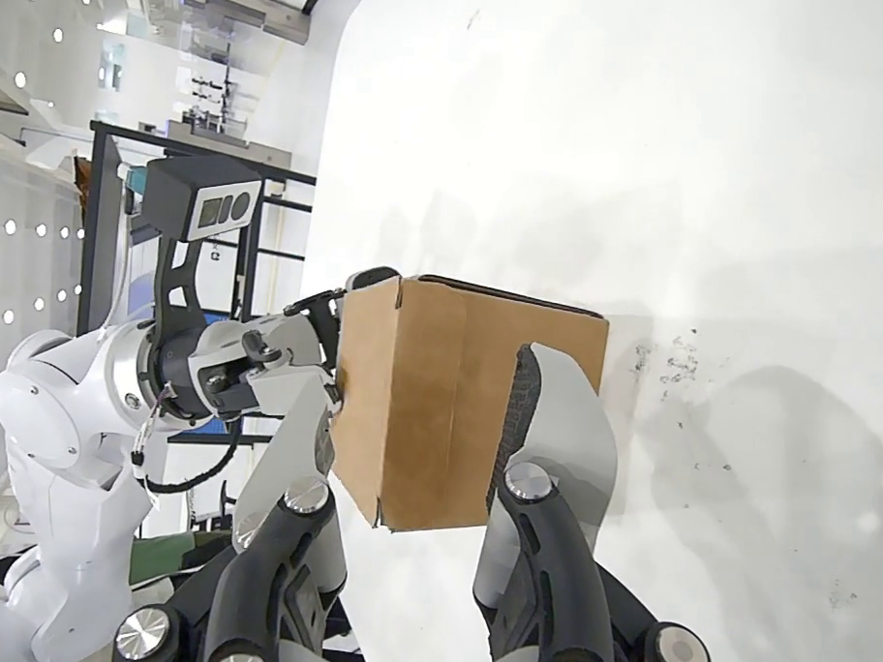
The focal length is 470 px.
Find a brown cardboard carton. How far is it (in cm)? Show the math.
Pixel: (430, 349)
Edges: (458, 526), (477, 287)
Apparent span = sqrt((477 - 458)^2 + (526 - 287)^2) = 240 px
Real span: about 8.2 cm
Distance = focal length * real span / apparent span = 470 * 8.2 / 240 = 16.1 cm
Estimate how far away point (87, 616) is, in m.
0.45
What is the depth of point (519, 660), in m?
0.06
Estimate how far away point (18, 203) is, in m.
4.55
